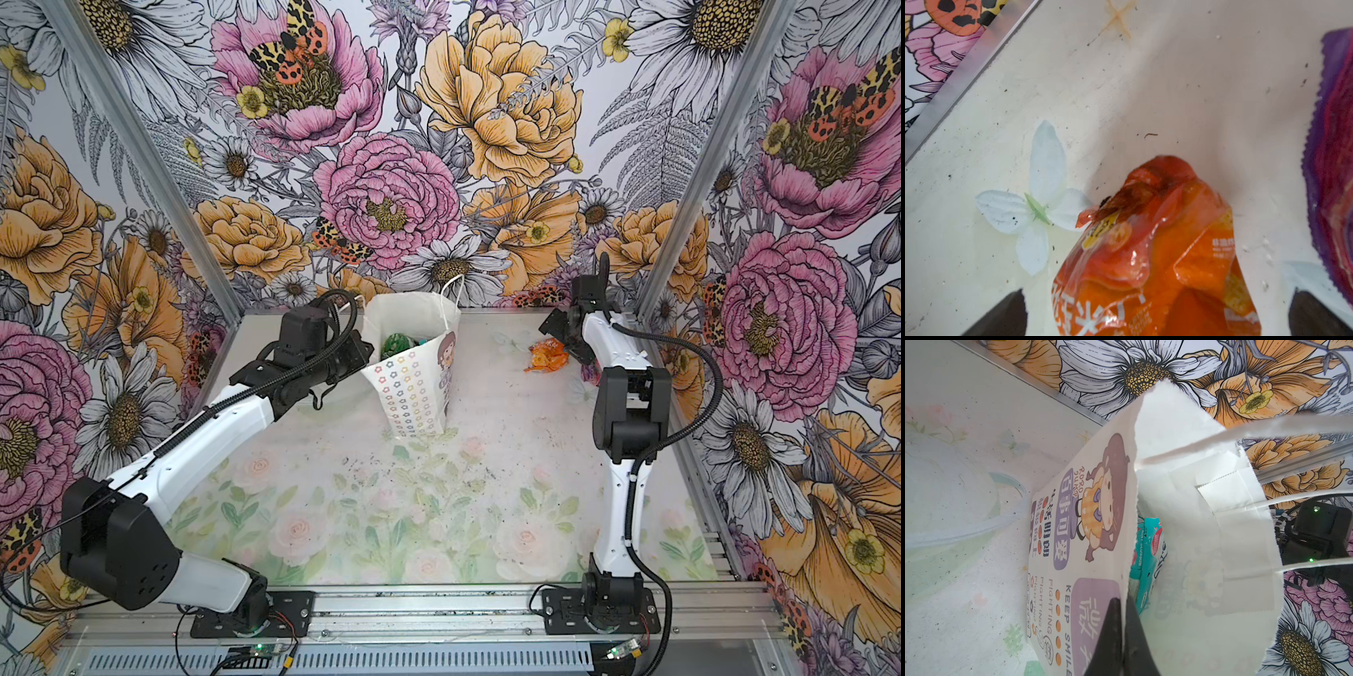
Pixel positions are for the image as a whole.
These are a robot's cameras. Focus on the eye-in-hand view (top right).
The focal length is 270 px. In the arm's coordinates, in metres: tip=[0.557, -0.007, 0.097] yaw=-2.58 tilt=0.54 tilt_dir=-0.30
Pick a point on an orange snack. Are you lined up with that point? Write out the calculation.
Orange snack: pixel (1156, 273)
Spot straight below the gripper: (1168, 285)
Offset right in the picture ≈ -0.003 m
Offset up in the picture ≈ 0.007 m
Picture right, in the arm's axes = (cos(yaw), sin(yaw)) = (cos(-2.58), sin(-2.58)) = (-0.846, -0.533)
Picture up, in the arm's axes = (-sin(yaw), cos(yaw)) = (0.533, -0.846)
Move = offset right · picture right + offset up · picture up = -0.003 · (-0.846, -0.533) + 0.007 · (0.533, -0.846) = (0.006, -0.004) m
New position = tip + move = (0.557, -0.007) + (0.006, -0.004) = (0.563, -0.011) m
Length of the move = √(0.006² + (-0.004)²) = 0.007 m
Lined up (within 0.02 m)? 0.007 < 0.02, so yes
